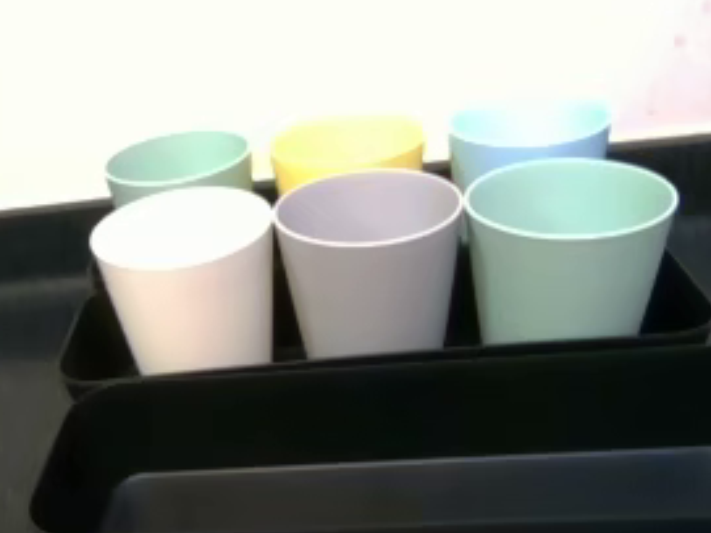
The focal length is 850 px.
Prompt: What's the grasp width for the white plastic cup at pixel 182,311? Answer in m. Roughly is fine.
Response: 0.07 m.

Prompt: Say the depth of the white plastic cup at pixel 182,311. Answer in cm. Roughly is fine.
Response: 35 cm.

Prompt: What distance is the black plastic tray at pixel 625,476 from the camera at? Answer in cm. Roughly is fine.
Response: 33 cm.

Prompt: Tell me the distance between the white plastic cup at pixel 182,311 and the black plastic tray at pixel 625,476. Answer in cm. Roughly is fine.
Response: 19 cm.

